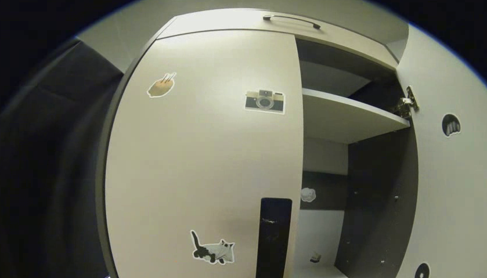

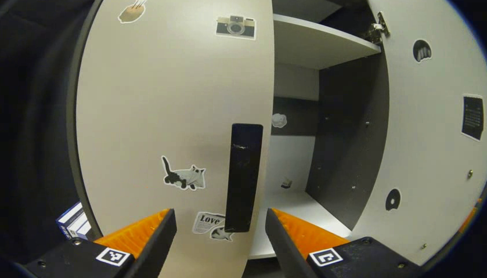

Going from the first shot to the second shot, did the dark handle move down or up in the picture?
up

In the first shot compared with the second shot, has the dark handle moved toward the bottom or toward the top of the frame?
toward the bottom

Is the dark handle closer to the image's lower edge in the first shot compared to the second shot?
yes

